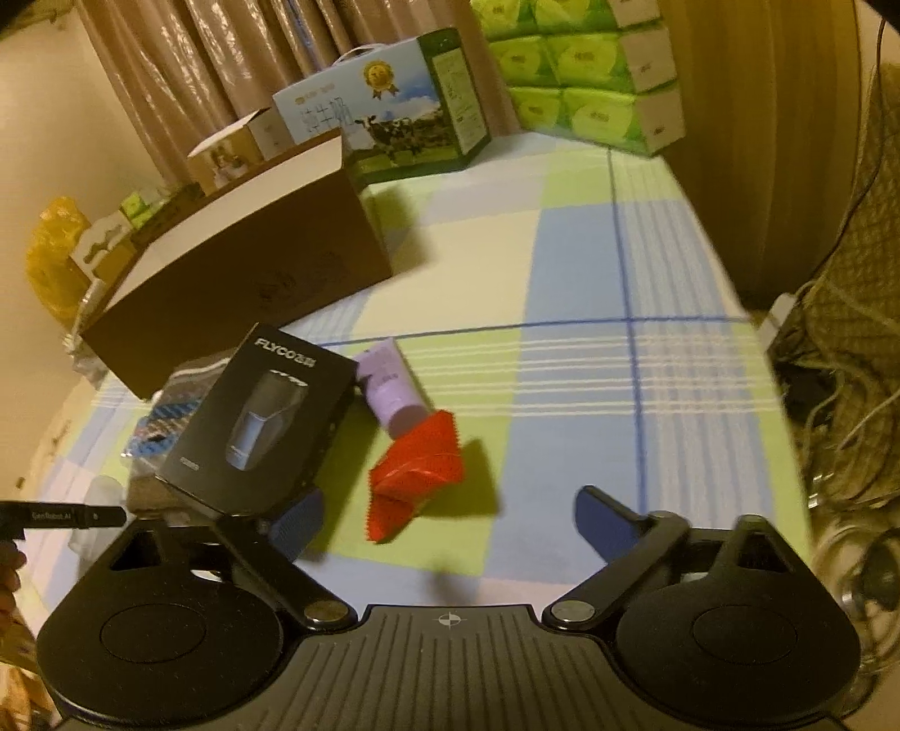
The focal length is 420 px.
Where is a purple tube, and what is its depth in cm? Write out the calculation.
Location: (390, 387)
Edge pixels: (365, 400), (411, 376)
Span in the image = sqrt((411 - 365)^2 + (400 - 376)^2) = 52 px
Actual span ≈ 3.3 cm
Distance = focal length * actual span / span in the image = 420 * 3.3 / 52 = 26.7 cm
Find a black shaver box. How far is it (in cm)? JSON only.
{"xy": [264, 416], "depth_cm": 22.7}
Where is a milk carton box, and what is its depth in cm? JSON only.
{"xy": [393, 113], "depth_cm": 47.3}
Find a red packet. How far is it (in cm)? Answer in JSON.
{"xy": [419, 472], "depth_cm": 19.6}
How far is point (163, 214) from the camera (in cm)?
109.1
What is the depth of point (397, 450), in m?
0.21
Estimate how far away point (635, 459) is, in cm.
20.3
